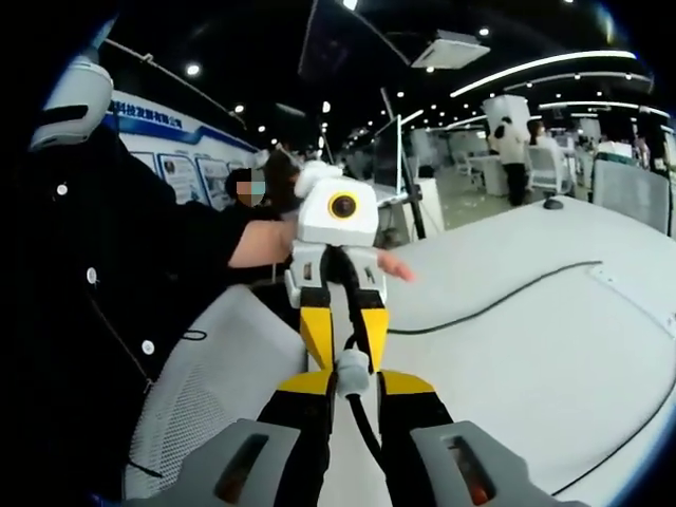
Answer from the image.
Q1. The surface at (390, 219) is how far from the camera, in m? Tell me briefly.
A1. The surface at (390, 219) sits about 2.35 m away.

Q2. Between the surface at (329, 386) and the surface at (520, 145), what's the distance, in m? Tell me briefly.
A2. 3.66 m or so.

Q3. In this image, which is closer: the surface at (520, 145) or the surface at (375, 349)? Tell me briefly.
A3. The surface at (375, 349) is the nearer one.

Q4. Could you check if the surface at (510, 114) is closer to the camera than 1.9 m? (Y/N)
A4. N

Q5. What's the depth to the surface at (329, 386), in m? Tell me briefly.
A5. About 0.09 m.

Q6. Which is nearer to us in this shot, the surface at (243, 330) or the surface at (173, 149)? Tell me briefly.
A6. That would be the surface at (243, 330).

Q7. Distance of the surface at (243, 330) relative to the surface at (173, 149), in m? Tell me briefly.
A7. Estimated: 2.20 m.

